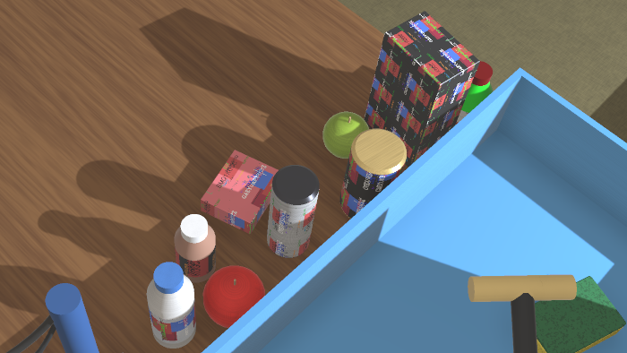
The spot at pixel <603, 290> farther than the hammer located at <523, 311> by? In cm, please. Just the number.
16.2

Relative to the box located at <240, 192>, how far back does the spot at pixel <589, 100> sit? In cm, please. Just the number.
103.4

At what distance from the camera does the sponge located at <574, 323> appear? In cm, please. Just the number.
97.8

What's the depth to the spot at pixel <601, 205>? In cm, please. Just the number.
110.4

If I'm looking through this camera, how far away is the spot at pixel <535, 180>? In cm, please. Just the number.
112.2

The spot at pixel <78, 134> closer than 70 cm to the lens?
no

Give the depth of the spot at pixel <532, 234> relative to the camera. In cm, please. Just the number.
107.5

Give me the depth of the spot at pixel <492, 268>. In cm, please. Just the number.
104.2

